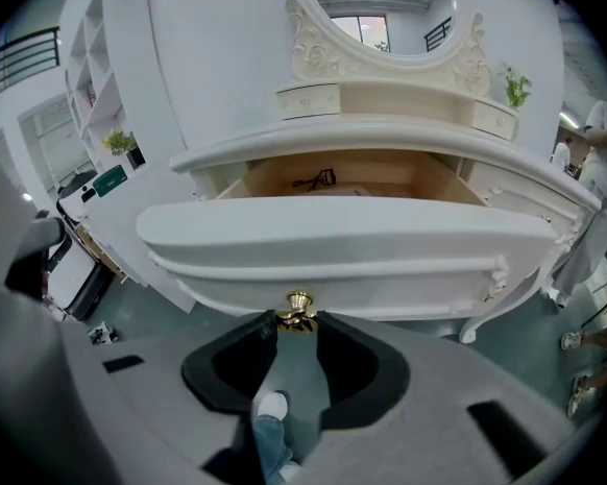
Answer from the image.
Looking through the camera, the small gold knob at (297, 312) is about 11 cm away.
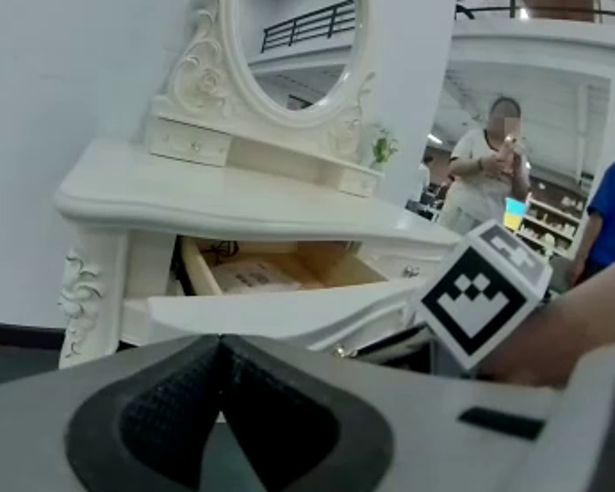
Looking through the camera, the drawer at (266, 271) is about 50 cm away.
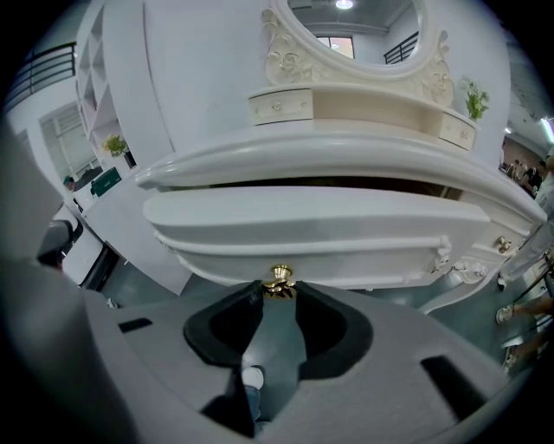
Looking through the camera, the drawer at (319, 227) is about 8 cm away.
